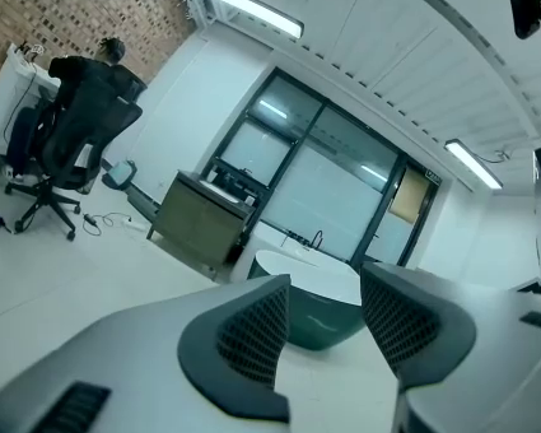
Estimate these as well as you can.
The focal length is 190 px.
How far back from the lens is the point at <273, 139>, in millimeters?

2575 millimeters, roughly.

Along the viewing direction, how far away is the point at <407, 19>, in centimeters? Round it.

About 80 centimeters.

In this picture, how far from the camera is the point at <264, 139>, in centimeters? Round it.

About 259 centimeters from the camera.

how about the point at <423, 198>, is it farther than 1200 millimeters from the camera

Yes.

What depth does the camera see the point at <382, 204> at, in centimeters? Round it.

Maybe 264 centimeters.

